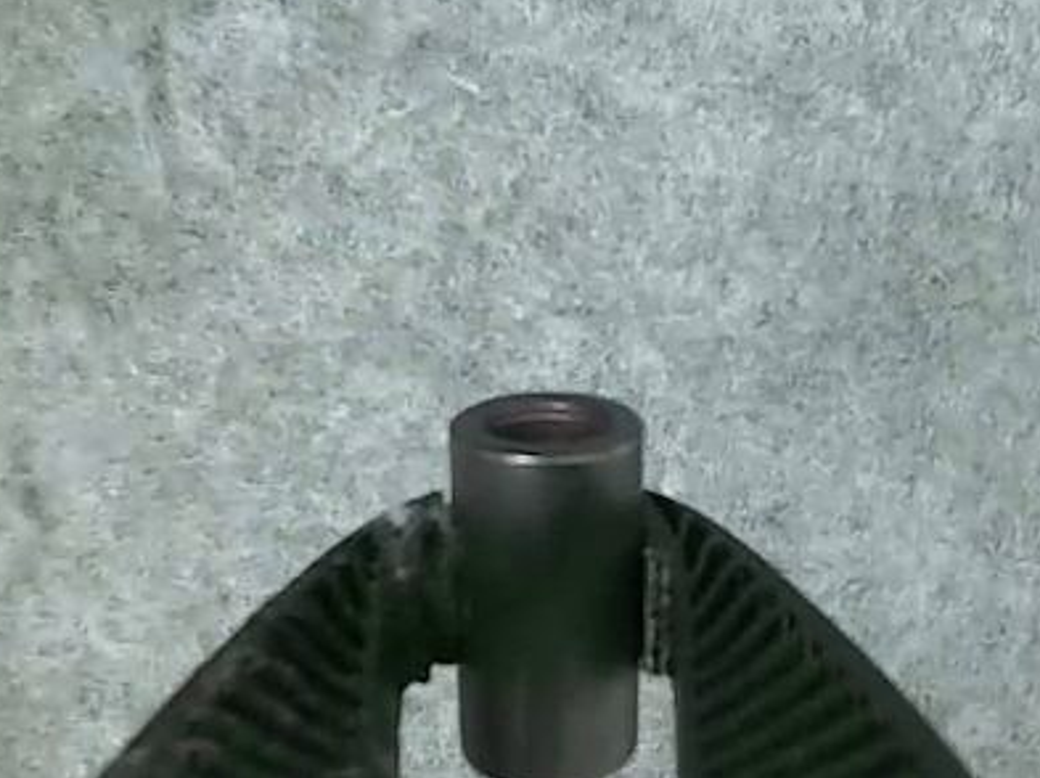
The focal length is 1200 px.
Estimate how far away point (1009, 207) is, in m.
0.219
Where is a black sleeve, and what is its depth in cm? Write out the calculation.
Pixel: (546, 594)
Opposite edges: (459, 590), (641, 590)
Size in pixels = 641 - 459 = 182 px
Actual size: about 2.0 cm
Depth = focal length * actual size / size in pixels = 1200 * 2.0 / 182 = 13.2 cm
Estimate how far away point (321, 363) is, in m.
0.205
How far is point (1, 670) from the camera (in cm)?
20.6
